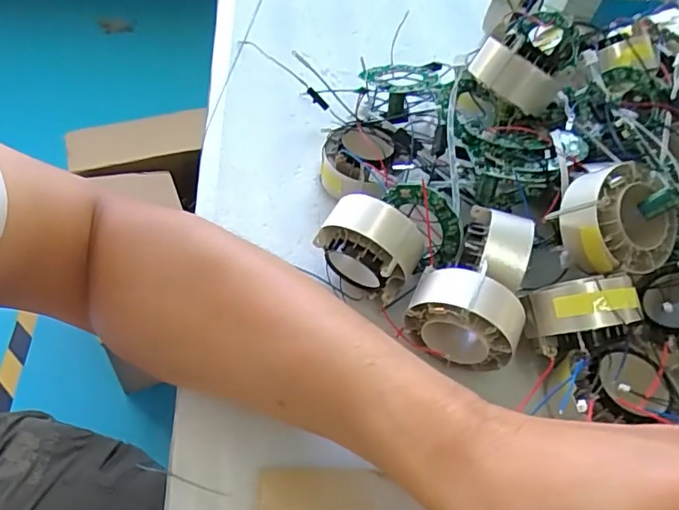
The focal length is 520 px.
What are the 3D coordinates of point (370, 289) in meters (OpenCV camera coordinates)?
(0.021, 0.023, 0.353)

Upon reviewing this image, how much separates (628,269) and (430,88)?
21.4 cm

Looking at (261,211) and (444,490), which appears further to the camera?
(261,211)

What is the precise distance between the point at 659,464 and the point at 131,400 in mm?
1086

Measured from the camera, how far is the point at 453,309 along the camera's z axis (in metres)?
0.295

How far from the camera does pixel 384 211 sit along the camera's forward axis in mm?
326

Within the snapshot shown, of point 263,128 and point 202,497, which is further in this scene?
point 263,128

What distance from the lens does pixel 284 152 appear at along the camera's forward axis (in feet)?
1.477

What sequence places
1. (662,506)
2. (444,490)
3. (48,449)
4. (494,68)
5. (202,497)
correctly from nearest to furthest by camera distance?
(662,506)
(444,490)
(202,497)
(494,68)
(48,449)

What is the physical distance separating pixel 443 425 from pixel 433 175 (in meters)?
0.226

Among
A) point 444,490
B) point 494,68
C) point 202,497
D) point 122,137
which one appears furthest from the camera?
point 122,137

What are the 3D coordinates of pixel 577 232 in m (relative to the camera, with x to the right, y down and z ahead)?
(0.144, -0.013, 0.327)

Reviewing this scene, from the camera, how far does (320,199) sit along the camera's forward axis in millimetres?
419

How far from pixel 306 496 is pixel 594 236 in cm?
22.5

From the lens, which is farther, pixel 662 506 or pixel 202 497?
pixel 202 497

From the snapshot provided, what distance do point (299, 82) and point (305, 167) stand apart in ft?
0.292

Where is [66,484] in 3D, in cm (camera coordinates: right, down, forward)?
(-23.2, 19.5, 41.6)

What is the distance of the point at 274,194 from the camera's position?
417 millimetres

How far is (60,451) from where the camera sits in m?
0.442

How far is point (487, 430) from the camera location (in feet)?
0.625

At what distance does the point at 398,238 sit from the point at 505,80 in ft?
0.528

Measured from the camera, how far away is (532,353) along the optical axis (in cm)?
35.7

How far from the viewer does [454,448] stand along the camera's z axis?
189mm
